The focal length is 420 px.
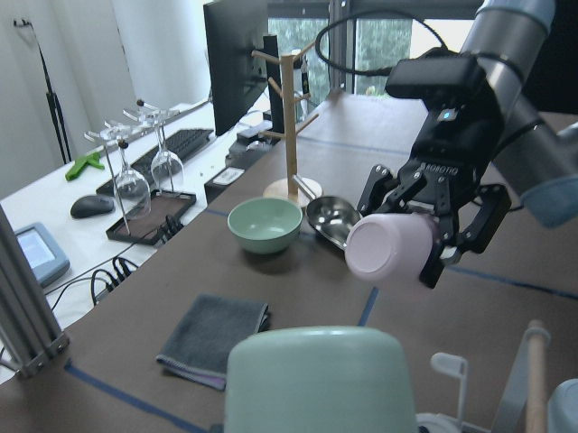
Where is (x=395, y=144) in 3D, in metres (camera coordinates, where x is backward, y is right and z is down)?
(-0.999, 0.251, -0.177)

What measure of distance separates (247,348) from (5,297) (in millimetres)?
513

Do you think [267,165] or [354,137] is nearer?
[267,165]

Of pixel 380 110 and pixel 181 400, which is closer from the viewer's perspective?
pixel 181 400

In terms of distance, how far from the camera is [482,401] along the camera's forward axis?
0.481 m

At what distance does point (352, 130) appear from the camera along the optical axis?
3.512 feet

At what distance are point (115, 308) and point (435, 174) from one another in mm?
497

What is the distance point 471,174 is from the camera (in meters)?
0.376

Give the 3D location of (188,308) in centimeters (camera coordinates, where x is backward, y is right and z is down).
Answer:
(-62.2, -15.0, 13.2)

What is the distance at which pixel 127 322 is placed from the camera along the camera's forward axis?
60.7 cm

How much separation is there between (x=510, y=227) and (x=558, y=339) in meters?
0.238

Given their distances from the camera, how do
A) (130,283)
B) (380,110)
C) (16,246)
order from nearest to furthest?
(16,246), (130,283), (380,110)

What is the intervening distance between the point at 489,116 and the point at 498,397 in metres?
0.324

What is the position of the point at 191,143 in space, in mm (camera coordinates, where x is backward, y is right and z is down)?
(-1237, -290, -221)

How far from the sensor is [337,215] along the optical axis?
2.519ft

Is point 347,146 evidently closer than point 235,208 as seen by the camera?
No

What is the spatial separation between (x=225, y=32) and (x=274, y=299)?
2.515 feet

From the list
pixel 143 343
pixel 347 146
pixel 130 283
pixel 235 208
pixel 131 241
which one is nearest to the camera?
pixel 143 343

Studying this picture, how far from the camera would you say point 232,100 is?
1.178 metres

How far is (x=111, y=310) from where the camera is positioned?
62.8cm

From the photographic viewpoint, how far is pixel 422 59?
36.2cm

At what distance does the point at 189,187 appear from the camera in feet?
3.504
